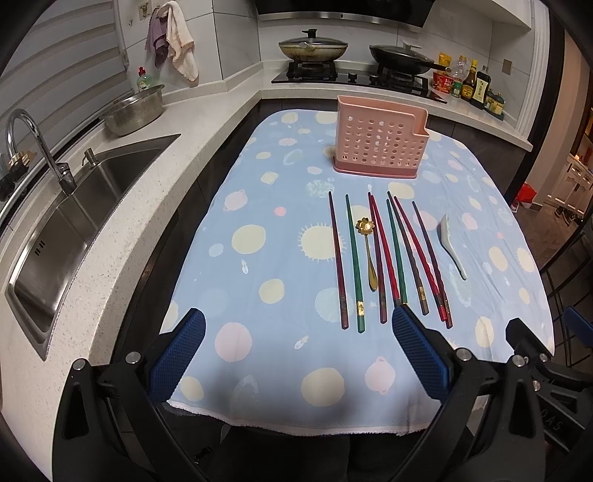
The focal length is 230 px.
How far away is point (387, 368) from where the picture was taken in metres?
0.218

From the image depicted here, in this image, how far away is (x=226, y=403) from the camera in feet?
0.653

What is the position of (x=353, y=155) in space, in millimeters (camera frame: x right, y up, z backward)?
(110, 164, -413)

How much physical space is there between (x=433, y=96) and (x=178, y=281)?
112.2cm

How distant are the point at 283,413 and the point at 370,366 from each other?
111 millimetres

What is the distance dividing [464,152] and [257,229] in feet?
2.197

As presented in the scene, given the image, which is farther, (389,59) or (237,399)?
(389,59)

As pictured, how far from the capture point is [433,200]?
1.278 feet

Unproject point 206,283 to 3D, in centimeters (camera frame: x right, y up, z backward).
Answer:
(-12.4, -5.9, -29.3)

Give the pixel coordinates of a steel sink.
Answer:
(70,223)

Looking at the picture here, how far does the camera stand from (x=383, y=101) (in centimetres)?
36.4

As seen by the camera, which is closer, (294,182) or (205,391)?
(205,391)

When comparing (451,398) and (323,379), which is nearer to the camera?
(451,398)

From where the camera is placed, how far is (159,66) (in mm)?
601

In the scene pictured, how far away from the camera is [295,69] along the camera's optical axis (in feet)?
2.784

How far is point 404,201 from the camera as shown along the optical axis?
1.269 feet

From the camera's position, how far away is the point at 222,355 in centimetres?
23.5

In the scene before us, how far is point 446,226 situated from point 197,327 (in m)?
0.396
